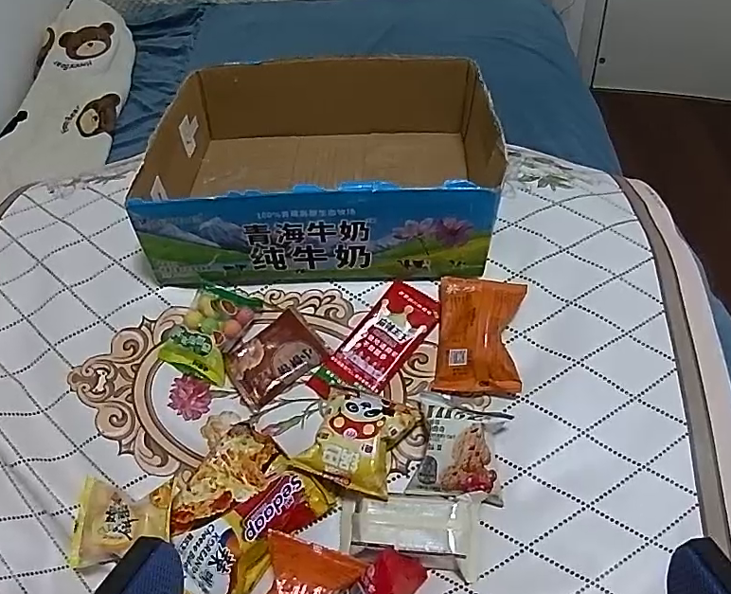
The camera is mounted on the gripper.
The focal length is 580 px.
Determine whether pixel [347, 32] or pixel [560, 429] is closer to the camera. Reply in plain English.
It's pixel [560, 429].
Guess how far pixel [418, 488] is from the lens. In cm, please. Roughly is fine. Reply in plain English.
The depth is 43 cm.
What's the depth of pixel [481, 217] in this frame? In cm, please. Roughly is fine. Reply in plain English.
Its depth is about 50 cm.
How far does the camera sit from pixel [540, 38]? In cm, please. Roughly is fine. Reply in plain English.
The depth is 142 cm.
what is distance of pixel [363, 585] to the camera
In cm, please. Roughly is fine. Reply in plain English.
39 cm from the camera.
